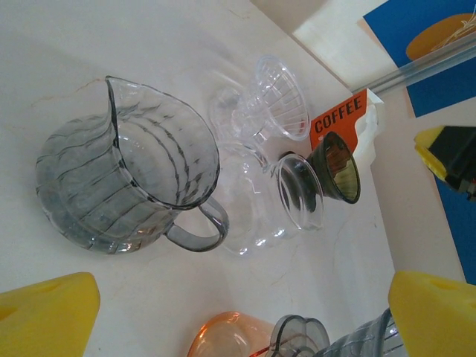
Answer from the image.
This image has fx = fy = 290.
### Tell me if the grey pitcher would slide into a 70 millimeters opening without touching the sides.
nope

### From the camera, how far is the grey pitcher (mm)?
159

